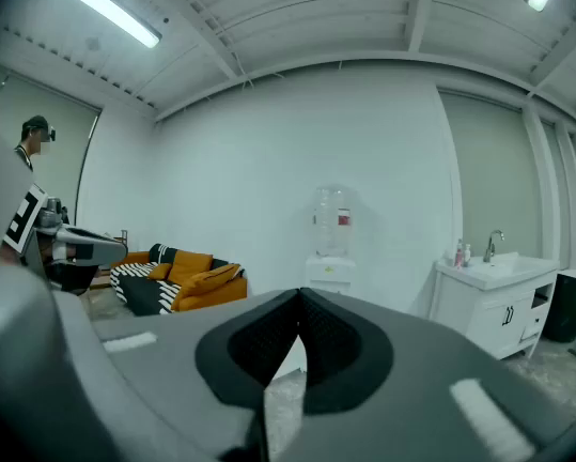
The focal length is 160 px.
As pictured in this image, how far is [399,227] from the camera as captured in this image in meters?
1.138

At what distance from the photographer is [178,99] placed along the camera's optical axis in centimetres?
175.2

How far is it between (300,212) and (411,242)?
979mm

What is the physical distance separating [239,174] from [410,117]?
5.912ft

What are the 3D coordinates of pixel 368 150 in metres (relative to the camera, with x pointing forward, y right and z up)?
(1.186, 0.692, 0.690)

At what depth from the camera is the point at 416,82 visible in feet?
3.084

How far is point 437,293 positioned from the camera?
1.023 m

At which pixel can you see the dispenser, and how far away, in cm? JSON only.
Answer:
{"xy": [332, 246], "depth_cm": 106.5}

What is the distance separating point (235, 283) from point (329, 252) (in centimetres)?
92.9

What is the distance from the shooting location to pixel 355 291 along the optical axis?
1.278 meters

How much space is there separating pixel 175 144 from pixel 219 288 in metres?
2.216

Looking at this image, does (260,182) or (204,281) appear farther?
(260,182)

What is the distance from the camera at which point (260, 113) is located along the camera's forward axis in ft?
5.007

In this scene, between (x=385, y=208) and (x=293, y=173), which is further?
(x=293, y=173)

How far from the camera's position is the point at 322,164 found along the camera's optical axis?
132.7 cm

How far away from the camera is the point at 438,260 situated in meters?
1.029

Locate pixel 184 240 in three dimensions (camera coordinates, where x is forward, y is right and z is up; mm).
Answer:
(1900, -1314, -140)

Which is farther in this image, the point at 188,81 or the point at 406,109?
the point at 188,81
